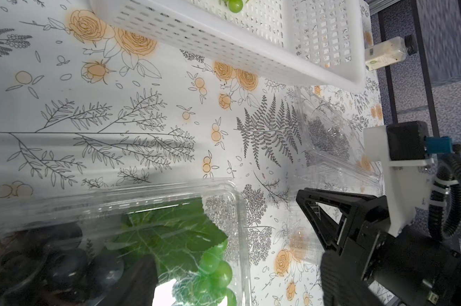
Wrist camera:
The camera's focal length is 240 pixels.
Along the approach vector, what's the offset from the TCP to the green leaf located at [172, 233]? 5.9 cm.
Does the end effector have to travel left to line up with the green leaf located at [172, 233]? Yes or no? Yes.
